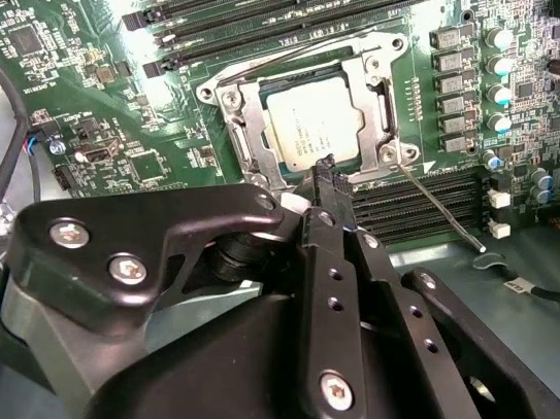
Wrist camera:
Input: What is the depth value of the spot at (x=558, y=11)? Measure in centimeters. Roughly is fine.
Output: Around 17 cm.
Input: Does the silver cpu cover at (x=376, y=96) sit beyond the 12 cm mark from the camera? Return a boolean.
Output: True
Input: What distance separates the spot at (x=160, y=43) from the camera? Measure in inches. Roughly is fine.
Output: Roughly 7 in from the viewpoint.
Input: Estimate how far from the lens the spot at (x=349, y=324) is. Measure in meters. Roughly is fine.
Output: Around 0.08 m.
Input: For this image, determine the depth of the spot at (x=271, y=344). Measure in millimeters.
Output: Its depth is about 76 mm.
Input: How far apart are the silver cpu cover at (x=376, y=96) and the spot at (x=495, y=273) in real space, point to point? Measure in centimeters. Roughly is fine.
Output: Just about 12 cm.
